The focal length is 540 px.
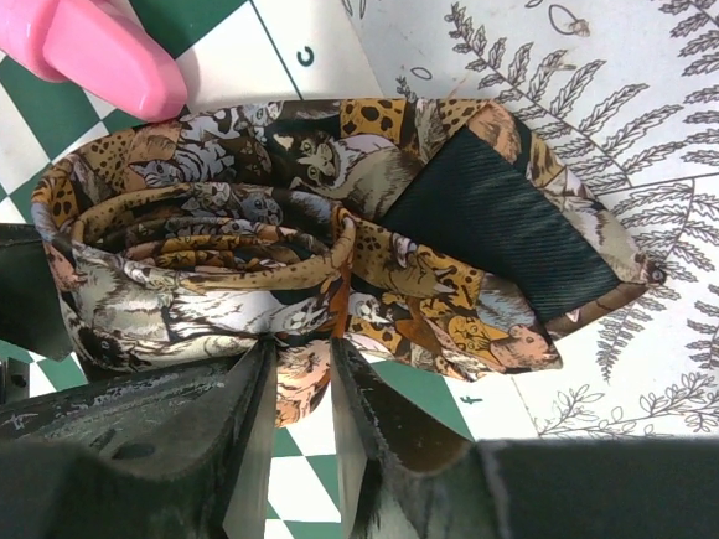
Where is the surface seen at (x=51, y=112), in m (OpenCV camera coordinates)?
(-0.111, -0.057, 0.184)

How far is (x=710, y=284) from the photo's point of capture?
5.10 inches

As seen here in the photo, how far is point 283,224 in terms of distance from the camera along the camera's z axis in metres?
0.15

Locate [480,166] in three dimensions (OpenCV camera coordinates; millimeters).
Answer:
(27, -24, 127)

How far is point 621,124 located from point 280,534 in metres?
0.22

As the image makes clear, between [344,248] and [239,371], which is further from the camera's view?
[344,248]

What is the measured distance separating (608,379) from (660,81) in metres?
0.08

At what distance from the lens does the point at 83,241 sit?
13.0cm

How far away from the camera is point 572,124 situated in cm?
12.5

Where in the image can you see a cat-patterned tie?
(272,247)

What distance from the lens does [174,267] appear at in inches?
5.10

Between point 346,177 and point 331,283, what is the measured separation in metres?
0.03

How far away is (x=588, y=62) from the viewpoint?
0.12 meters

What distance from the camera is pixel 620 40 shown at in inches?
4.52

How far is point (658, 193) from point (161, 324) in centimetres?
11.6

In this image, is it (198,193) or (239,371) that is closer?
(239,371)

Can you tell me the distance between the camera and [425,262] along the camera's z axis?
0.447 feet

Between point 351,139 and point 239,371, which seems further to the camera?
point 351,139
